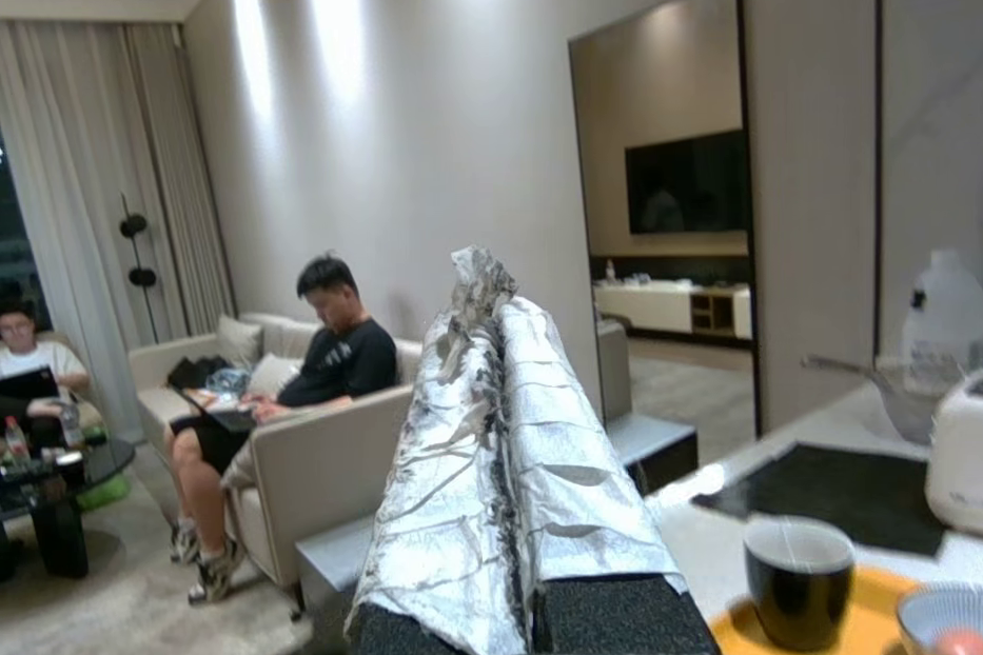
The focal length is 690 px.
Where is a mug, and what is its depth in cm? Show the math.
Location: (799, 581)
Edges: (798, 516), (798, 652)
Size in the image = 652 − 516 = 136 px
Real size ≈ 12.3 cm
Depth = focal length × real size ÷ size in the image = 690 × 12.3 ÷ 136 = 62.4 cm
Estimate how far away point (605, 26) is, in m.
1.701
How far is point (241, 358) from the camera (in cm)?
410.5
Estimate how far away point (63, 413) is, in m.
3.294
